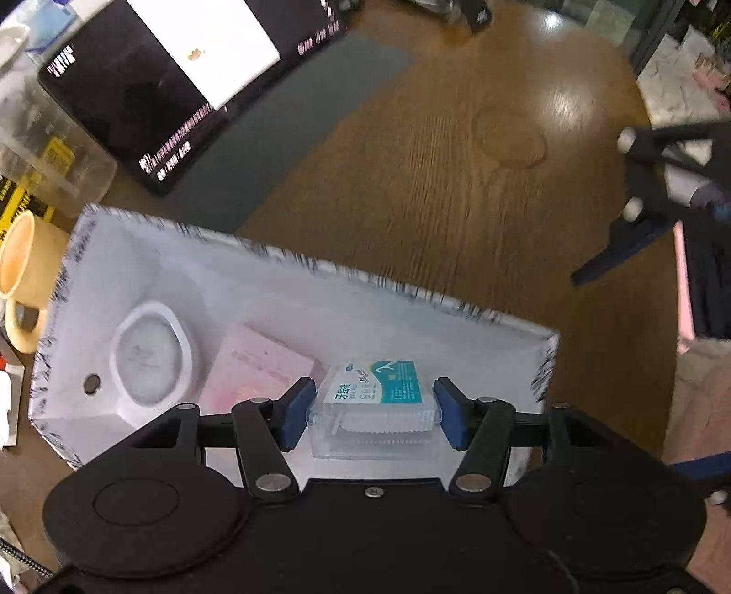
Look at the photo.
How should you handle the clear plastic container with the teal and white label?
I should grip it gently by its sides, firmly enough that it doesn't slip but without crushing the thin plastic.
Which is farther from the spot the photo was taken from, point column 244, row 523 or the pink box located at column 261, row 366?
pink box located at column 261, row 366
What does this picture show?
A black gripper with blue-tinted fingertips is around a clear plastic container with a teal and white label, over a white open box that also holds a round white item and a pink box, on a brown wooden table with a dark screen-like device and a cream mug nearby.
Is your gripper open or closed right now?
My gripper is partly open, with its fingers on either side of a clear plastic container.
